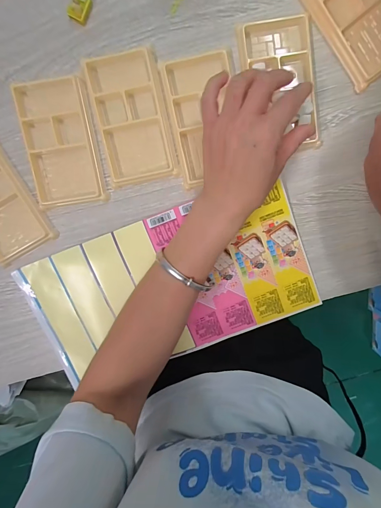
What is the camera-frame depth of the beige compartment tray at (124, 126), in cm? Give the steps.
Opposite edges: (117, 53), (146, 181)
Real span parallel to the image plane: about 14.6 cm
Span in the image = sqrt((146 - 117)^2 + (181 - 53)^2) = 131 px
Focal length: about 280 px
Depth = focal length * real span / span in the image = 280 * 14.6 / 131 = 31.2 cm
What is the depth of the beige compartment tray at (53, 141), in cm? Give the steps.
Opposite edges: (45, 80), (72, 204)
Real span parallel to the image plane: about 14.4 cm
Span in the image = sqrt((72 - 45)^2 + (204 - 80)^2) = 127 px
Depth = focal length * real span / span in the image = 280 * 14.4 / 127 = 31.7 cm
